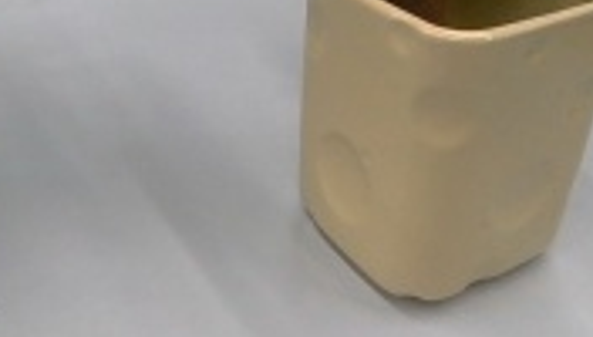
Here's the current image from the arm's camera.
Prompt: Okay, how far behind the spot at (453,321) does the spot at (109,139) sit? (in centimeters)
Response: The additional distance from the camera to the spot at (109,139), beyond the spot at (453,321), is 8.3 cm.

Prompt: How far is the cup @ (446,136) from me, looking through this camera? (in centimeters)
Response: The depth of the cup @ (446,136) is 22.1 cm.

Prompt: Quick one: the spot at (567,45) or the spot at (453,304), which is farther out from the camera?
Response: In terms of distance to the camera, between the spot at (453,304) and the spot at (567,45) the larger belongs to the spot at (453,304).

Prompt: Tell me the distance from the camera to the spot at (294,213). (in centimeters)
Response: The distance between the lens and the spot at (294,213) is 31.1 cm.

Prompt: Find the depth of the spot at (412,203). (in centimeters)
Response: Measured from the camera, the spot at (412,203) is 23.9 cm away.

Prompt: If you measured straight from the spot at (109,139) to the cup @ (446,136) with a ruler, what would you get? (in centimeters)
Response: Going straight from the spot at (109,139) to the cup @ (446,136) covers 18.7 cm.

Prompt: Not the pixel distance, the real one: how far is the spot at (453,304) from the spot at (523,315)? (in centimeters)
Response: The distance from the spot at (453,304) to the spot at (523,315) is 2.5 cm.

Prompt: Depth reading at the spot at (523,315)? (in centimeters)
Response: The depth of the spot at (523,315) is 27.2 cm.

